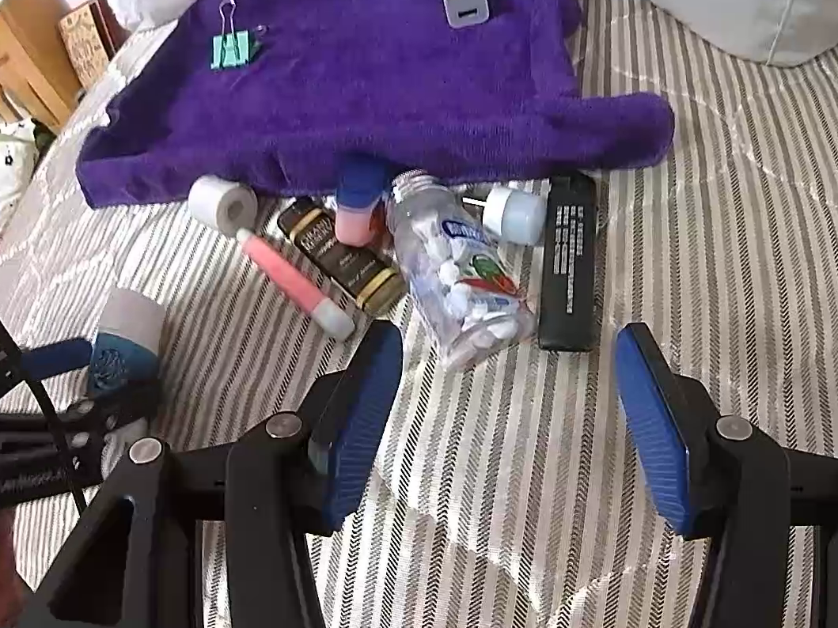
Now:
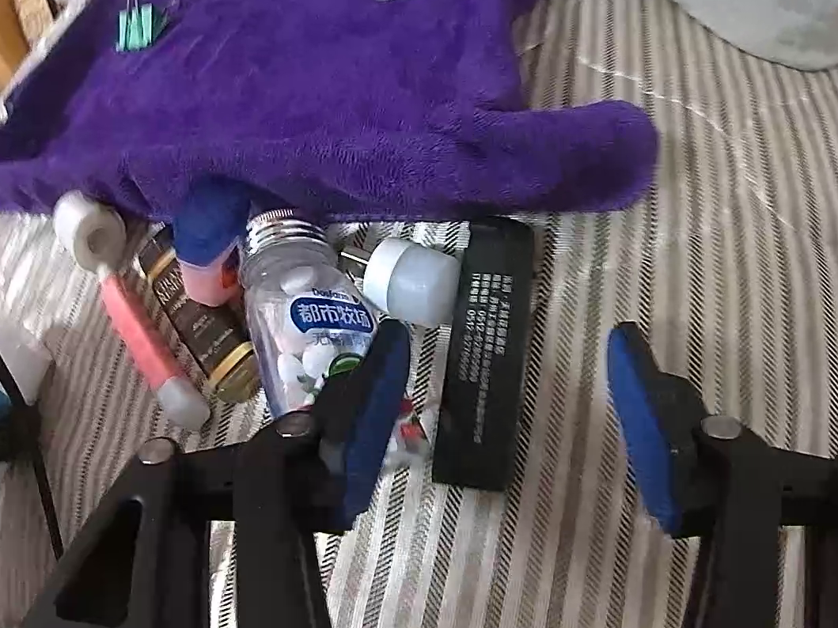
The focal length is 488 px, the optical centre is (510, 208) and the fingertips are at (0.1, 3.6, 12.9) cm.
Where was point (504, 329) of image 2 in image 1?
[581, 239]
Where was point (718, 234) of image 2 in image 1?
[720, 181]
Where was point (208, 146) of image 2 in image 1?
[351, 131]
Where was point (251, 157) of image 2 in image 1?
[392, 136]
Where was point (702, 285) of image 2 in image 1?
[711, 215]
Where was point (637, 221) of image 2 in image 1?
[663, 173]
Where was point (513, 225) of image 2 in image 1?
[580, 175]
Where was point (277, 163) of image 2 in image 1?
[415, 139]
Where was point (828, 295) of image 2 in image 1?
[803, 219]
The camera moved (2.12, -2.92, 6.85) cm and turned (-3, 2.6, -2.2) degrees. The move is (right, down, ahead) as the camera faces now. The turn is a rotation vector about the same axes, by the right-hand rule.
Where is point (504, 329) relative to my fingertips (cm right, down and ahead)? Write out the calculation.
In image 1: (581, 239)
Lens distortion: small
With the camera's turn undone = (581, 239) rotated by (3, -2.6, 2.2) degrees = (558, 216)
Shift in y = 216 - 329 = -113 px
Pixels from centre = 216 - 208 = 8 px
Depth = (focal length · move down - pixels from centre · move ahead) / shift = (488 · (-2.92) - 8 · 6.85) / (-113) = (-1424.96 - 54.8) / (-113) = -1479.76 / (-113) = 13.1 cm
Right of the camera = (x - centre x) · depth / focal length = (504 - 510) · 13.1 / 488 = -0.2 cm
Down from the camera = (y - centre y) · depth / focal length = (329 - 208) · 13.1 / 488 = 3.2 cm
Offset = (right, down, depth) - fingertips = (-0.2, 3.2, 13.1) - (0.1, 3.6, 12.9) = (-0.3, -0.4, 0.2) cm
Is that point where the fingertips would close? yes
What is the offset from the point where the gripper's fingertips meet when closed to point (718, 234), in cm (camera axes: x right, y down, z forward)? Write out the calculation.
In image 1: (720, 181)
Lens distortion: small
With the camera's turn undone = (720, 181) rotated by (3, -2.6, 2.2) degrees = (696, 164)
Shift in y = 164 - 234 = -70 px
Pixels from centre = 164 - 208 = -44 px
Depth = (focal length · move down - pixels from centre · move ahead) / shift = (488 · (-2.92) - (-44) · 6.85) / (-70) = (-1424.96 - (-301.4)) / (-70) = -1123.56 / (-70) = 16.1 cm
Right of the camera ≈ 7.3 cm
Down from the camera ≈ 0.9 cm
Offset = (right, down, depth) - fingertips = (7.3, 0.9, 16.1) - (0.1, 3.6, 12.9) = (7.2, -2.7, 3.2) cm
Is that point where the fingertips would close? no
